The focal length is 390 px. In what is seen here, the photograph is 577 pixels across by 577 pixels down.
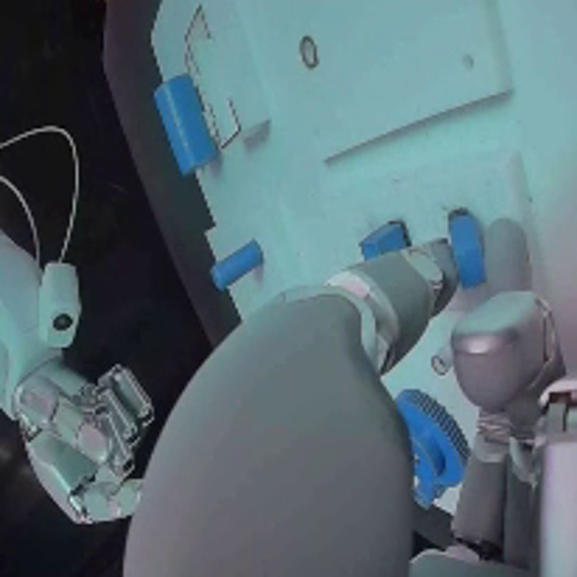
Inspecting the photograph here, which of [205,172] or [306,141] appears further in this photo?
[205,172]

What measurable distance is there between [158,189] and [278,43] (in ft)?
1.318

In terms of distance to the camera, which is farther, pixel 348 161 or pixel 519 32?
pixel 348 161

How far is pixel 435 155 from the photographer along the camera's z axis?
14.0 centimetres

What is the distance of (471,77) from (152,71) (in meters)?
0.387

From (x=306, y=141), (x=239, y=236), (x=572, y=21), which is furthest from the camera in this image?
(x=239, y=236)

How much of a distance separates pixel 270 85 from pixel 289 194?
0.185 feet

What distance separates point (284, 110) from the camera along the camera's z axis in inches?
8.34

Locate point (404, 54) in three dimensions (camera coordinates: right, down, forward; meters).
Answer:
(0.038, -0.070, 0.127)

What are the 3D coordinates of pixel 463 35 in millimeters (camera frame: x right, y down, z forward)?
(51, -68, 105)

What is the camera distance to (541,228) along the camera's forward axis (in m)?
0.111

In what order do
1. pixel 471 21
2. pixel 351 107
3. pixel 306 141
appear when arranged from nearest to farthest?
pixel 471 21 → pixel 351 107 → pixel 306 141

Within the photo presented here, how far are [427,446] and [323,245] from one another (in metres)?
0.115

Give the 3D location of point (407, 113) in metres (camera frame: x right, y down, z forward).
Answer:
(0.042, -0.055, 0.136)

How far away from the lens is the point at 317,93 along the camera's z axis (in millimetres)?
175

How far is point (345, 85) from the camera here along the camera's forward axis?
0.158 metres

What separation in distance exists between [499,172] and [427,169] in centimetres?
3.1

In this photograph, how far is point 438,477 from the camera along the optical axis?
0.206m

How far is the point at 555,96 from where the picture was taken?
0.091 m

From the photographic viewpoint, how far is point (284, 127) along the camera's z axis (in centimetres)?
22.0

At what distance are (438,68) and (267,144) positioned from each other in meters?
0.141

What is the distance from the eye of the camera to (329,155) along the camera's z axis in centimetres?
18.5

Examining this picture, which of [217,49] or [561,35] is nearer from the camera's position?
[561,35]
